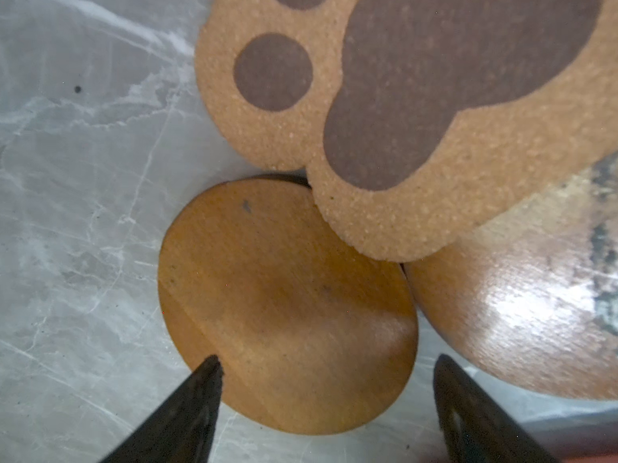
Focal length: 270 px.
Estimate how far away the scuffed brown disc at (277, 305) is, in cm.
10.4
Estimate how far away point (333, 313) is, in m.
0.10
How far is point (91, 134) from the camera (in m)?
0.12
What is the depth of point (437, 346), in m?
0.11
